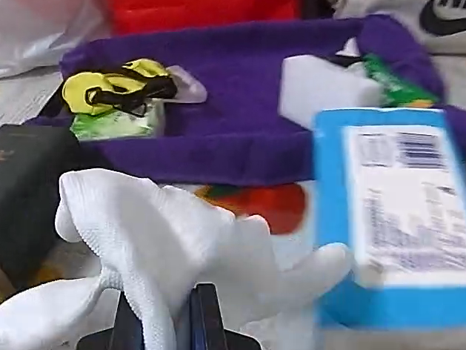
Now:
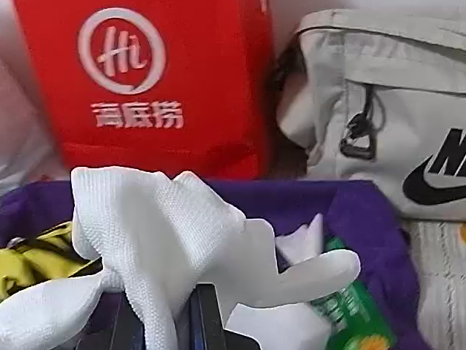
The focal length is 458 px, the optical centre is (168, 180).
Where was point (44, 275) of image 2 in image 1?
[122, 88]
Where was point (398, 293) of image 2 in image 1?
[429, 84]
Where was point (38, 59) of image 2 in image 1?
out of view
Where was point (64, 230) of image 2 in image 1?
[130, 66]
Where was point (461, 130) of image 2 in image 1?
out of view
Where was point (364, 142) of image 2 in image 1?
out of view
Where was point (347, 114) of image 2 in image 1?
out of view
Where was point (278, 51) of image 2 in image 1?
out of view
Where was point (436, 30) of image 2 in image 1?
out of view
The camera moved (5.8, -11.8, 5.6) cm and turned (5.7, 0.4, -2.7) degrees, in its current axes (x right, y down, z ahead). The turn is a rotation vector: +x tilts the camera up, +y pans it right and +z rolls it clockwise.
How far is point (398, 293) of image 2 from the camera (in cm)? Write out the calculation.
In image 1: (429, 84)
Lens distortion: too large to triangulate
Depth by eye ~ 29.0 cm
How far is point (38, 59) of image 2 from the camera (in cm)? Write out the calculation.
In image 1: out of view, so can't triangulate
Depth by eye ~ 44.9 cm
